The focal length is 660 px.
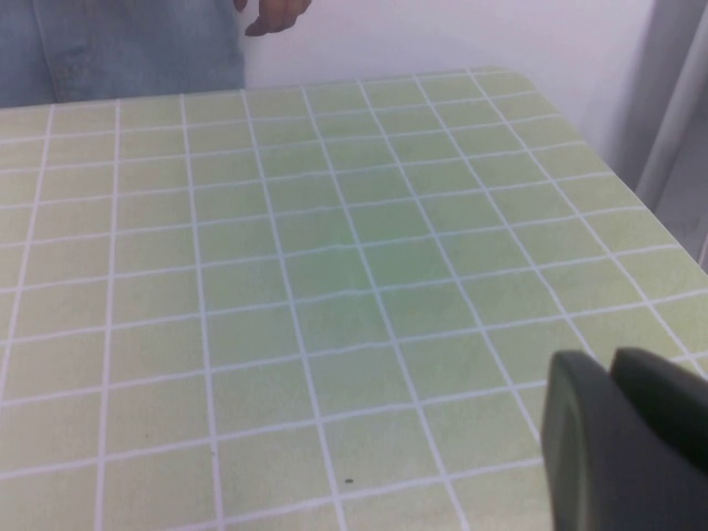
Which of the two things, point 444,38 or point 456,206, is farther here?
point 444,38

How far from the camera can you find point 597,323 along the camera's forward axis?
1.508 feet

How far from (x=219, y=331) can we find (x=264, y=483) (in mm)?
117

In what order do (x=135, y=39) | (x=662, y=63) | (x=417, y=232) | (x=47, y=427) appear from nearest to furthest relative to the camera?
(x=47, y=427)
(x=417, y=232)
(x=135, y=39)
(x=662, y=63)

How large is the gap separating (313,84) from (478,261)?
1.123 ft

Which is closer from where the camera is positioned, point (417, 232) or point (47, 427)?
point (47, 427)

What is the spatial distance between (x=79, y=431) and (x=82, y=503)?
45 mm

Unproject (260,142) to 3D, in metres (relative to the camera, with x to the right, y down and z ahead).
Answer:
(-0.080, -0.124, 0.630)

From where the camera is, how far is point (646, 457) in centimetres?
8.0

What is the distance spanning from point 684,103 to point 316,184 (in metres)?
0.579

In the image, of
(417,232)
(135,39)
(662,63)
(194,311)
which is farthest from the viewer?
(662,63)

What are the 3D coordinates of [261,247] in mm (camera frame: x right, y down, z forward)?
(-63, -20, 503)

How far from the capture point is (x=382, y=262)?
0.498 metres

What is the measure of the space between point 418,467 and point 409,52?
1.951 feet

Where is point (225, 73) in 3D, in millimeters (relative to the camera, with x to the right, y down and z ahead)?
(-137, -228, 765)

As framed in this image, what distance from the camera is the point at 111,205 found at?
53.3 cm

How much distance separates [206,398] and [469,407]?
0.154 metres

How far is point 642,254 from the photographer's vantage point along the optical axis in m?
0.528

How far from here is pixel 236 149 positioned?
61.6 cm

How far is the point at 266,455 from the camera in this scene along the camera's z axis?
35.9 centimetres

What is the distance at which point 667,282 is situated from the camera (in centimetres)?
50.2

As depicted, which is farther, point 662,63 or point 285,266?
point 662,63

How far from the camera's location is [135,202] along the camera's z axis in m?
0.538
